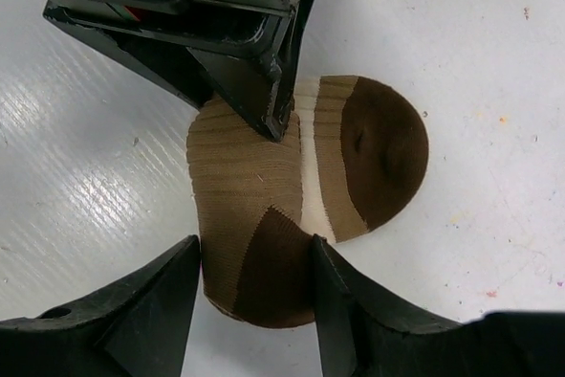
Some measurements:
[INFO] gripper advance to level with the brown striped sock @ 364,135: 5.3 centimetres
[INFO] the brown striped sock @ 364,135 lateral side: right
